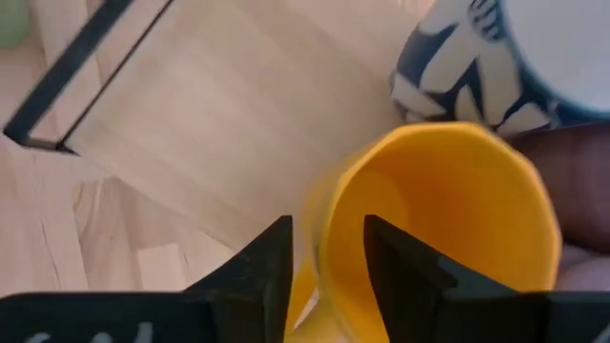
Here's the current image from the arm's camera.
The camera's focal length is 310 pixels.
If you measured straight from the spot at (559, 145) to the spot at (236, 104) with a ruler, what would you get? 6.8 in or so.
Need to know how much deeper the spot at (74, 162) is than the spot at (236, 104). It's 4.5 in deeper.
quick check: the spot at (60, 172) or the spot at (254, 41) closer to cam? Pretty sure it's the spot at (254, 41).
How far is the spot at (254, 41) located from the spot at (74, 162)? roughly 9.4 in
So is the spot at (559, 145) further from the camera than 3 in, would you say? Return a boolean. True
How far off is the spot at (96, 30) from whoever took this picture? Looks like 5.8 in.
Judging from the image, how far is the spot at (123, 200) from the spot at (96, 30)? Straight line: 8.2 in.
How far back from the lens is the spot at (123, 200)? 12.4 in from the camera.
